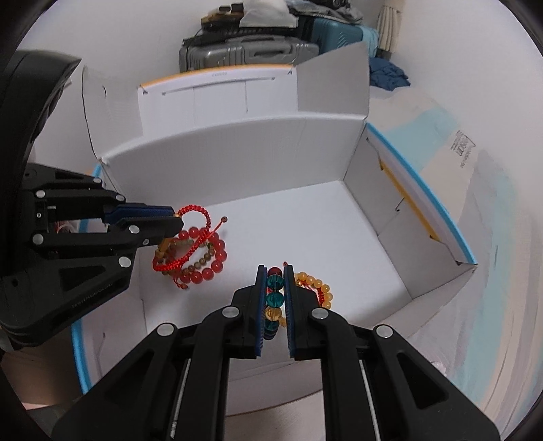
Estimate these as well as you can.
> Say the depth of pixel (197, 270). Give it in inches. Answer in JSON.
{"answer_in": 8.7}
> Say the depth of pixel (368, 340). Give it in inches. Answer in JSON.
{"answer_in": 2.5}
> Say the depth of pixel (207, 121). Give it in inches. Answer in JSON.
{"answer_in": 14.6}
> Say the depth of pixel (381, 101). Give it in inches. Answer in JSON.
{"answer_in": 23.8}
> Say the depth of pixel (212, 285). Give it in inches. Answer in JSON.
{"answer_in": 8.6}
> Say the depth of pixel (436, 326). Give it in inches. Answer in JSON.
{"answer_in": 8.2}
